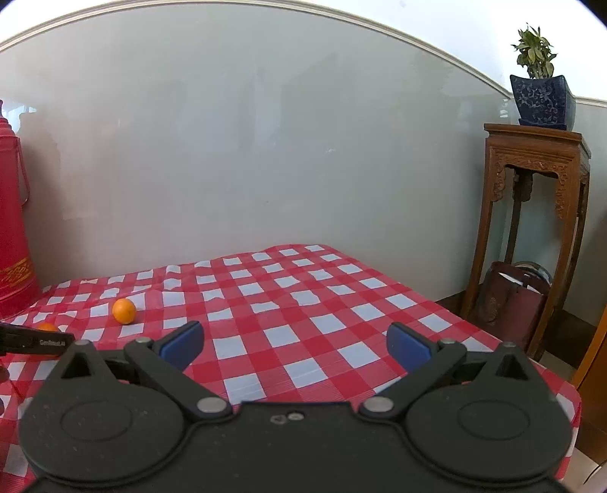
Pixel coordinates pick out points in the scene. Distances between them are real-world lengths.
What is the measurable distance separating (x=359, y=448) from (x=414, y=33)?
893 millimetres

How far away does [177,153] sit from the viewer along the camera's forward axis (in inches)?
17.64

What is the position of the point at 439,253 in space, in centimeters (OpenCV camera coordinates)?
(43.6, -1.1, 78.8)

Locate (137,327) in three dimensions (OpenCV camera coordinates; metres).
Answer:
(-0.191, 0.084, 0.295)

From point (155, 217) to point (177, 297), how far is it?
195 millimetres

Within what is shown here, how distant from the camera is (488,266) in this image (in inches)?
36.03

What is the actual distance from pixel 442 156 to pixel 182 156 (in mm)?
670

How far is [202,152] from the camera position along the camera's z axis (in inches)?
18.34

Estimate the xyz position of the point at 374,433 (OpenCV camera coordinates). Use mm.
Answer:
(16, 36, 48)

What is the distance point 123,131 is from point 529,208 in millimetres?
1261

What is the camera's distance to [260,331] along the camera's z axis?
29.8 cm

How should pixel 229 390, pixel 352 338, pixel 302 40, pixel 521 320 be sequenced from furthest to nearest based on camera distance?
pixel 521 320 > pixel 302 40 > pixel 352 338 > pixel 229 390

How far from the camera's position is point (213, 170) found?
0.484 meters

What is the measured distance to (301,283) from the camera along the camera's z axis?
0.409m

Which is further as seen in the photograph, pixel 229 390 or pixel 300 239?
pixel 300 239

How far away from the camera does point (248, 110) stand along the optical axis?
18.65 inches

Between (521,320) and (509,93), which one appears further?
(509,93)

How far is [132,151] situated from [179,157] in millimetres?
89

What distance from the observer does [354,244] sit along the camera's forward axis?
0.650 m

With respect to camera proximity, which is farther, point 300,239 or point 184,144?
point 300,239

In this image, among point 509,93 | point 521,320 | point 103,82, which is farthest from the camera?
point 509,93

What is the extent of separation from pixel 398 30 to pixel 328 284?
0.681 metres

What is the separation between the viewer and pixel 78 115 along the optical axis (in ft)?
1.132
